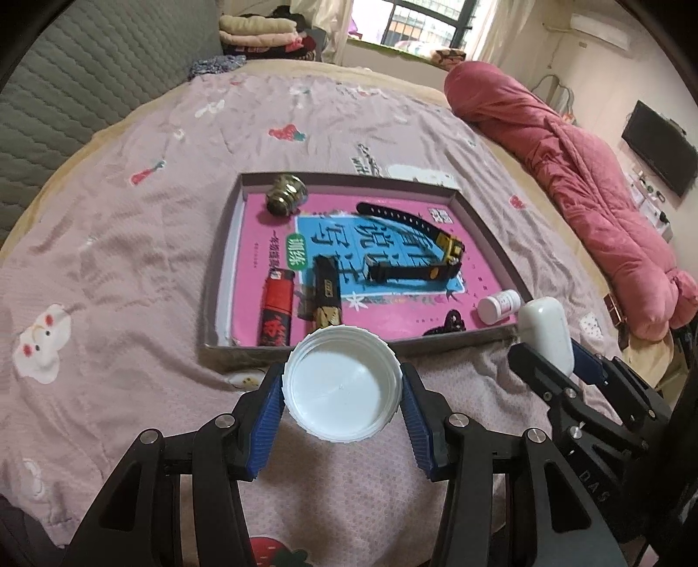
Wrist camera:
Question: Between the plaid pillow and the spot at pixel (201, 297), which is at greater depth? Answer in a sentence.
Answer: The camera can't see the plaid pillow from here.

Question: Do you have the small white pill bottle in sight?
Answer: yes

Question: Give a pixel on a black-and-gold lighter, and its distance along the optical axis in inches.
Answer: (326, 299), 7.9 in

Question: The spot at pixel (543, 152) farther than the spot at pixel (119, 358) by? Tell me briefly.
Answer: Roughly 18.2 in.

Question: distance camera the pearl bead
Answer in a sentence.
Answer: No pearl bead in view, so I can't say.

Question: Locate a white bottle cap with one point.
Answer: (343, 384)

Question: For my depth test, please say which of the spot at pixel (247, 333) and the spot at pixel (277, 194) is the farther object. Answer in a sentence.
Answer: That's the spot at pixel (277, 194).

